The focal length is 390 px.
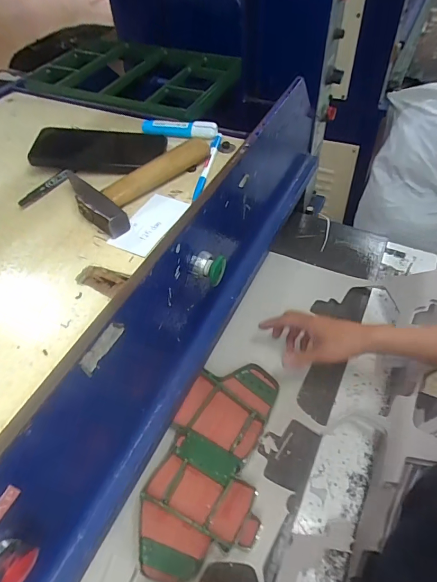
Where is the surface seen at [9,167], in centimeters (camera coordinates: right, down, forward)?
(-26.3, -15.6, 49.7)

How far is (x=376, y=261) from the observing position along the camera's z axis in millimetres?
824

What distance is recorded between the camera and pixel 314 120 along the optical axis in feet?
2.581

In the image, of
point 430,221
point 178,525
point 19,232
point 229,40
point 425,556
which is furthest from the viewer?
point 430,221

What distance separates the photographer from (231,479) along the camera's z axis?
1.702 ft

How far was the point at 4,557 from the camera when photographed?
0.284 meters

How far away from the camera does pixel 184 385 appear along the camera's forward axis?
1.644 ft

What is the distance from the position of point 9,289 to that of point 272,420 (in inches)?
15.94

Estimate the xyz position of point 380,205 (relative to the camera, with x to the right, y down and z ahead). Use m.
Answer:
(0.532, -0.283, 1.298)

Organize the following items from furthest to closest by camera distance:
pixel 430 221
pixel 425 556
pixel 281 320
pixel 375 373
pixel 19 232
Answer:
pixel 430 221, pixel 375 373, pixel 281 320, pixel 19 232, pixel 425 556

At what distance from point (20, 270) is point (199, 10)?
62.0 centimetres

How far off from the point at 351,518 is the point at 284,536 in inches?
3.98

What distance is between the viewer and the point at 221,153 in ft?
1.618

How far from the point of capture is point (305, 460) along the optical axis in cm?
56.6

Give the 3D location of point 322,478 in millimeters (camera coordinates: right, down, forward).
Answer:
(150, 271, 570)

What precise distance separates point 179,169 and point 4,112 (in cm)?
33.4

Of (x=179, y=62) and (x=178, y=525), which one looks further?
(x=179, y=62)

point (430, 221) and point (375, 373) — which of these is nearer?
point (375, 373)

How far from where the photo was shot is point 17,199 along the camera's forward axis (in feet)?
1.471

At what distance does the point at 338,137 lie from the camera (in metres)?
1.423

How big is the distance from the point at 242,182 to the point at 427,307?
15.23 inches

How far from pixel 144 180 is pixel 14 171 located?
0.585 feet

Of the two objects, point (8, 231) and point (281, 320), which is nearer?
point (8, 231)
